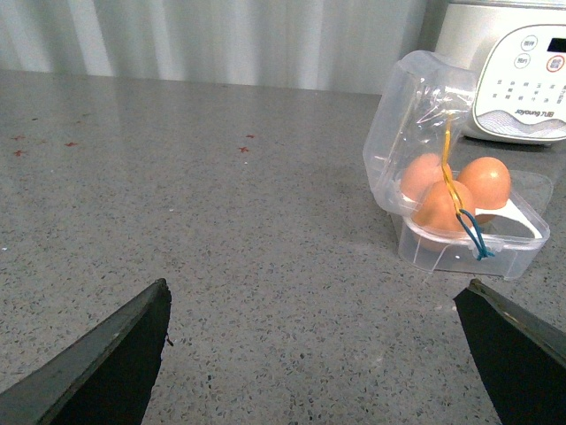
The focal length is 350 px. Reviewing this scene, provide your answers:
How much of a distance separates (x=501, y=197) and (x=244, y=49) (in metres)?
0.587

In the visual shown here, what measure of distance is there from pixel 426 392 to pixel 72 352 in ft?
0.564

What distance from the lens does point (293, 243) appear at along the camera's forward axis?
28.0cm

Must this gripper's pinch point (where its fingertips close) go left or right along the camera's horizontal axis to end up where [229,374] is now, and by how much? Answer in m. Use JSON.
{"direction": "left", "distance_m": 0.037}

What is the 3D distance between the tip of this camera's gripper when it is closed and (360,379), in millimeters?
109

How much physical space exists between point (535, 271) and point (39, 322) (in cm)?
34.2

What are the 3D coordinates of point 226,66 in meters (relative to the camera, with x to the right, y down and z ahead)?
(-0.115, -0.309, 0.720)

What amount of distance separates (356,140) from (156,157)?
0.263 m

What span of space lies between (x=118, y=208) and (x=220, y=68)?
0.509 meters

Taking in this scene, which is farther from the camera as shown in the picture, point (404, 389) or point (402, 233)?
point (402, 233)

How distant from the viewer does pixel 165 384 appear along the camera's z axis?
0.177m

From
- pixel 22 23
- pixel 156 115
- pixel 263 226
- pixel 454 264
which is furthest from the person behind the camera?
pixel 22 23

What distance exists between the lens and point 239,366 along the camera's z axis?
18.8 cm

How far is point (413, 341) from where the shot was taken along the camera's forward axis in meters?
0.207

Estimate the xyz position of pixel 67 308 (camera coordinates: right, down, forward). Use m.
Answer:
(-0.131, 0.055, 0.214)

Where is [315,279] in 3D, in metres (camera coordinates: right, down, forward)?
(0.023, 0.043, 0.247)

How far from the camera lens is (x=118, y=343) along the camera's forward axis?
0.073 m

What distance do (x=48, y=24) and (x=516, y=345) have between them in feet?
2.951

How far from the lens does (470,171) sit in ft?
0.934

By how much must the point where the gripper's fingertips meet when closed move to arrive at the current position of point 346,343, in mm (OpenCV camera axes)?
(28, 51, 101)

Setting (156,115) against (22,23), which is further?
(22,23)

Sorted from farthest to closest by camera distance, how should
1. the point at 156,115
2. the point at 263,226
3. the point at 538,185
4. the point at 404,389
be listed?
the point at 156,115 > the point at 538,185 > the point at 263,226 > the point at 404,389

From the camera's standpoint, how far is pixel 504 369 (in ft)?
0.272

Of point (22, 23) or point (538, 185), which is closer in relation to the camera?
point (538, 185)

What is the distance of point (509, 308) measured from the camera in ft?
0.276

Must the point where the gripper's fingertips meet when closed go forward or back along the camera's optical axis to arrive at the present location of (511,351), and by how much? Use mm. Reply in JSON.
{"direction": "back", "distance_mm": 21}

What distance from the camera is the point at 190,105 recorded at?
0.589 meters
